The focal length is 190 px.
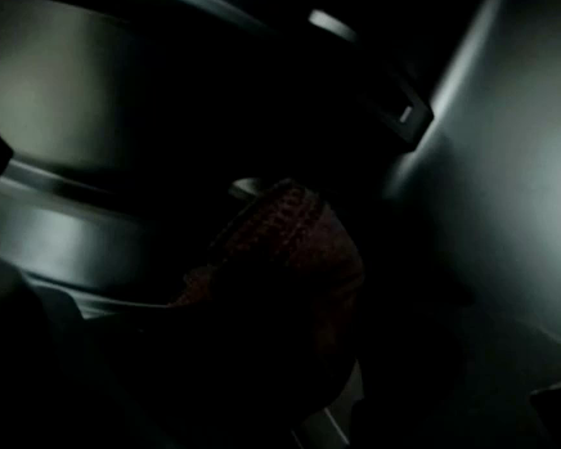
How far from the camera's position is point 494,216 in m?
0.052

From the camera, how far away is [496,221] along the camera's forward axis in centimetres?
5.1

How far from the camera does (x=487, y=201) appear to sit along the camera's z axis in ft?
0.177

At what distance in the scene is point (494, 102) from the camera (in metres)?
0.043

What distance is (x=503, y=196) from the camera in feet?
0.158

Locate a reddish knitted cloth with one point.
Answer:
(286, 252)

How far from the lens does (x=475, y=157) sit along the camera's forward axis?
0.182ft
